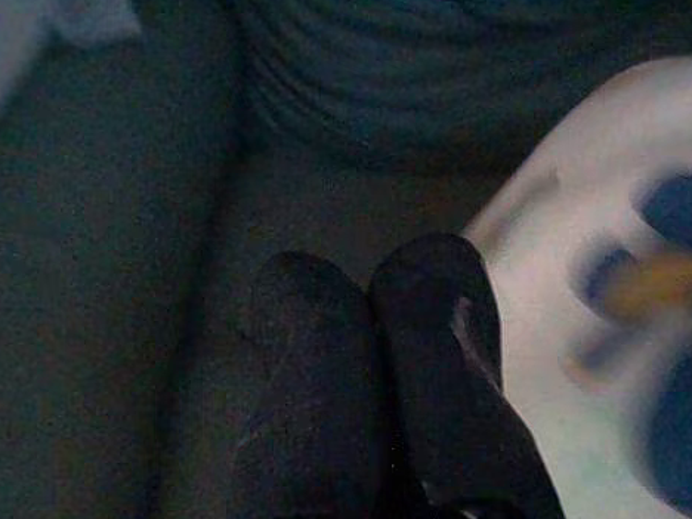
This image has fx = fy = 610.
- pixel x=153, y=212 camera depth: 43 centimeters.
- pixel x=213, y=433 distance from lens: 39 centimeters.
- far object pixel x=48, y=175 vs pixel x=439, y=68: Pixel x=439, y=68.
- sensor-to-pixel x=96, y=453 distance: 33 centimeters.
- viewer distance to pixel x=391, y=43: 57 centimeters.
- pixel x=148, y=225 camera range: 42 centimeters.
